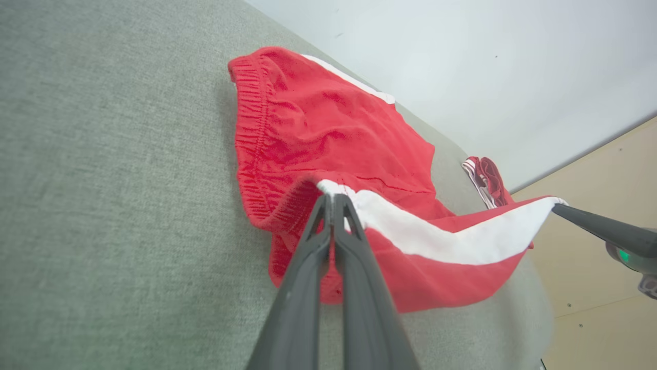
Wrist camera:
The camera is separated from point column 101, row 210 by 4.1 inches.
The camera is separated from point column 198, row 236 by 5.0 inches.
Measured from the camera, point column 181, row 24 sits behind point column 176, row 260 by 2.9 inches.
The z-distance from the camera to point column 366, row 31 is 21.2 inches.
